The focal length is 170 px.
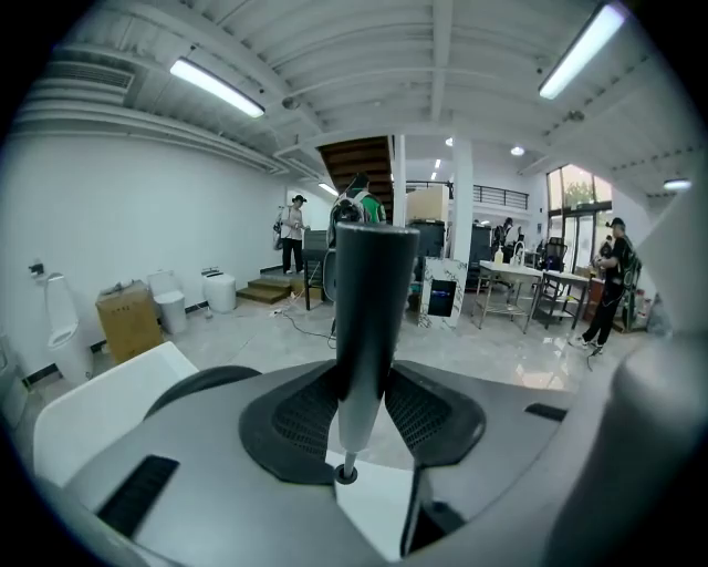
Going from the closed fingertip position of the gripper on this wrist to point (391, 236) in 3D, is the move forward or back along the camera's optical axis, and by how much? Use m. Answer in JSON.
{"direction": "back", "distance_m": 0.052}

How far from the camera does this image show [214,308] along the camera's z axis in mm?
2047

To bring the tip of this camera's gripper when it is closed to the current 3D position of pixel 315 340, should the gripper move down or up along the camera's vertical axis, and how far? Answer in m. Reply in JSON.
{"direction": "down", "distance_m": 0.546}

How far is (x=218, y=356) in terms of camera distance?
120.3 cm

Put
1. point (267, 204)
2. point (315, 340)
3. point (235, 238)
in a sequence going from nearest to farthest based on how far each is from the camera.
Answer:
point (315, 340) < point (235, 238) < point (267, 204)

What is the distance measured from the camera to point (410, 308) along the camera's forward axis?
2382 millimetres

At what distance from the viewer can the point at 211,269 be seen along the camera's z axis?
7.324ft

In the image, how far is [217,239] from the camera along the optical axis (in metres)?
2.27

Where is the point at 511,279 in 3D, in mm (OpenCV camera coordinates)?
(1873, -28, 1623)

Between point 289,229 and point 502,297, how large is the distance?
13.454ft

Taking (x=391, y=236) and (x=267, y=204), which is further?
(x=267, y=204)

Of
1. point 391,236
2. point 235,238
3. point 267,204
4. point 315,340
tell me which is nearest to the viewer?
point 391,236

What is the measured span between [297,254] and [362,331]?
3675mm

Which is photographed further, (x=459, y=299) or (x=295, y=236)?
(x=295, y=236)

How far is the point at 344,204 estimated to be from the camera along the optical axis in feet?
4.27

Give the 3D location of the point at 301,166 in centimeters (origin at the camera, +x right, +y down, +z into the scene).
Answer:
(-123.8, -248.8, 307.0)

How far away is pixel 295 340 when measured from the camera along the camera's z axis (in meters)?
1.59

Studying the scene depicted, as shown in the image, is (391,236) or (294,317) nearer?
(391,236)

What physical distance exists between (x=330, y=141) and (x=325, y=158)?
0.52m

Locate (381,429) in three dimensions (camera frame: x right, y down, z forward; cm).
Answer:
(12.6, 83.6, 76.0)

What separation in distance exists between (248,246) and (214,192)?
1.20 meters

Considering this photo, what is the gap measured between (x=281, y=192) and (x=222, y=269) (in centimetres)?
231.2

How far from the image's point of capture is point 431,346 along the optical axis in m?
1.54

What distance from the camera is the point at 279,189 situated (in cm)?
347.1

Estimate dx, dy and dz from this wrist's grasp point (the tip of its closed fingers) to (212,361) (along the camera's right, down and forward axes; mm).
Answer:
(-1306, 657, 1007)

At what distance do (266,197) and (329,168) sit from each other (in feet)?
4.94

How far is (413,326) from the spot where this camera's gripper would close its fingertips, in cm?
200.2
